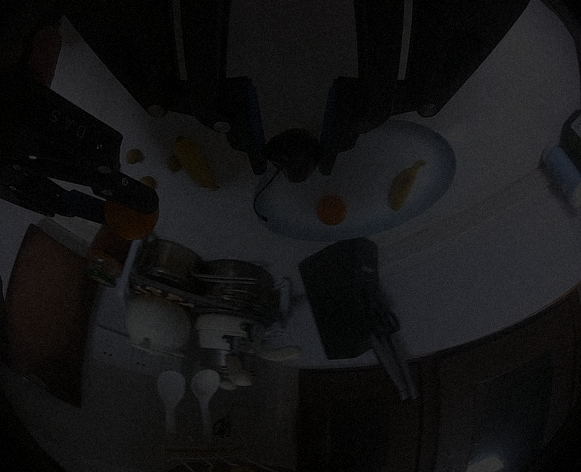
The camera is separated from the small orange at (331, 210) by 32 cm.
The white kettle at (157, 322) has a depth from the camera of 37 cm.
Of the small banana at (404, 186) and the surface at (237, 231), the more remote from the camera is the surface at (237, 231).
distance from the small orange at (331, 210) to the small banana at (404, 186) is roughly 11 cm
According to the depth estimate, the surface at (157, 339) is 35 cm from the camera.
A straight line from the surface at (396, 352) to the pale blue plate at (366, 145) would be 34 cm long.
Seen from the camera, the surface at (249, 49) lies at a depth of 17 cm.
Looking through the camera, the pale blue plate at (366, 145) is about 26 cm away.
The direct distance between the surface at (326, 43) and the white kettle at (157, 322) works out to 53 cm.
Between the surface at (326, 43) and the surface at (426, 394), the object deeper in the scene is the surface at (426, 394).
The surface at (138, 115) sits 21 cm from the camera.
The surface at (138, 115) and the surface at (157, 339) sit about 41 cm from each other.
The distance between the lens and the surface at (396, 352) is 31 cm.
